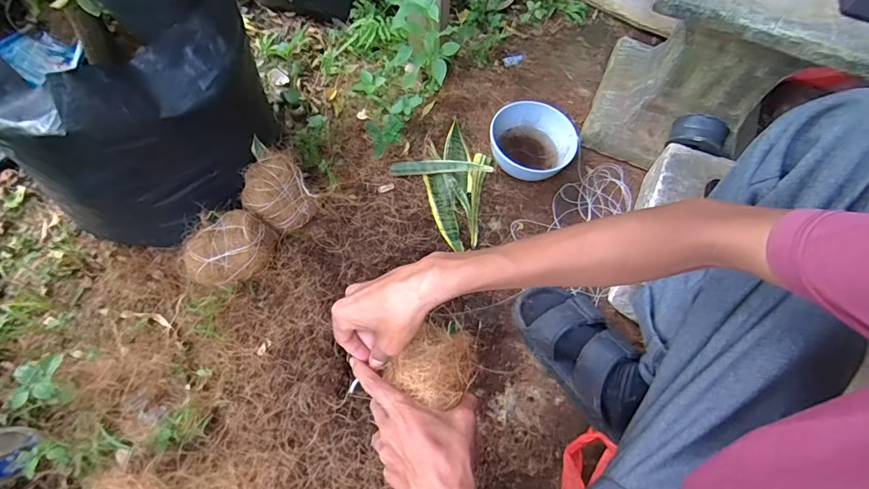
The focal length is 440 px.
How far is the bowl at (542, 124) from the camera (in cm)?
75.5
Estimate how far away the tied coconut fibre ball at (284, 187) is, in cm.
66.2
